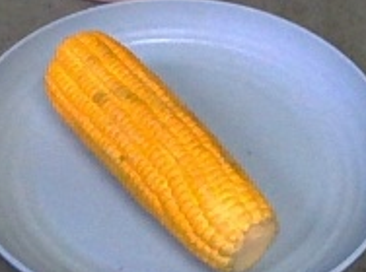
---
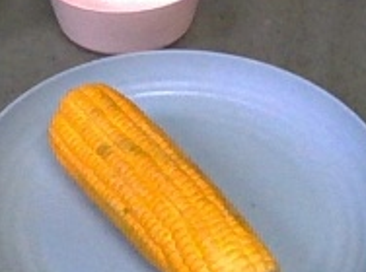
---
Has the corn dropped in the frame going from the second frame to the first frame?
no

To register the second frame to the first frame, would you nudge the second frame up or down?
up

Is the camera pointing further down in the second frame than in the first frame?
no

